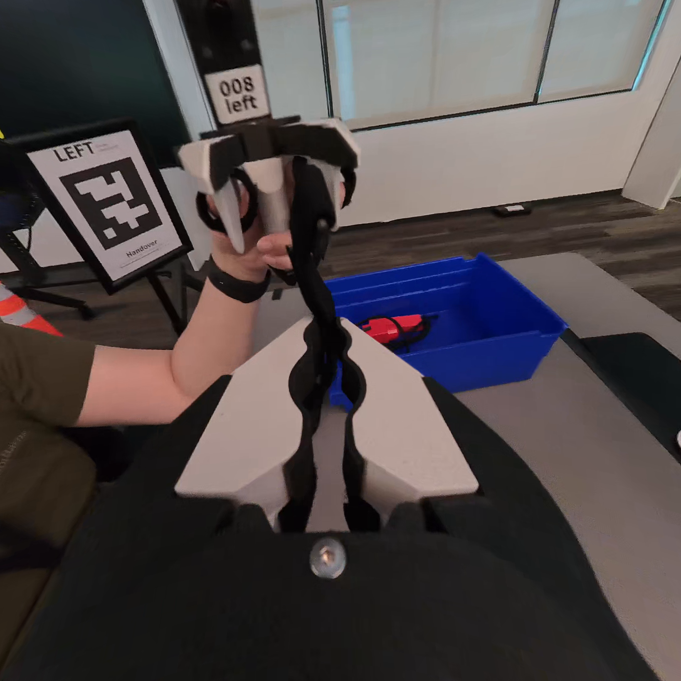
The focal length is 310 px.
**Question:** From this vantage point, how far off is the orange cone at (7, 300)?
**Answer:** 130.1 centimetres

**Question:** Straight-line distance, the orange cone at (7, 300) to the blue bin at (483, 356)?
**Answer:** 186.4 centimetres

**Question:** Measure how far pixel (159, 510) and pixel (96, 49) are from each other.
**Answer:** 150.0 centimetres

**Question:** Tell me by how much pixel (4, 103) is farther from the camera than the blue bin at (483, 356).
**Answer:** 64.9 centimetres

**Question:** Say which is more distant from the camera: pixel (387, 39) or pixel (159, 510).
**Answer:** pixel (387, 39)

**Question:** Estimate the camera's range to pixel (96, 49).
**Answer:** 96.1 centimetres

